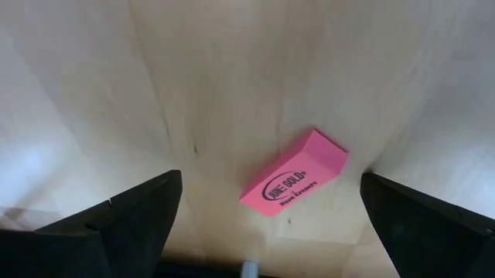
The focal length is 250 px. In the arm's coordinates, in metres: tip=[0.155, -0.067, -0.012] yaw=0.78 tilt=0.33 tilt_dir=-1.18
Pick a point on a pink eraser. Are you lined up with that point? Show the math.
Pink eraser: pixel (294, 179)
Going straight down, the gripper lands at: (272, 185)
Error right in the picture ~ 0.008 m
Error up in the picture ~ 0.006 m
Picture right, in the arm's axes = (cos(yaw), sin(yaw)) = (cos(0.78), sin(0.78)) = (0.711, 0.703)
Picture up, in the arm's axes = (-sin(yaw), cos(yaw)) = (-0.703, 0.711)
Move = error right * picture right + error up * picture up = 0.008 * (0.711, 0.703) + 0.006 * (-0.703, 0.711) = (0.001, 0.010) m
New position = tip + move = (0.155, -0.067) + (0.001, 0.010) = (0.156, -0.057) m
Length of the move = sqrt(0.001**2 + 0.010**2) = 0.010 m
Lined up (within 0.02 m)? 0.010 < 0.02, so yes
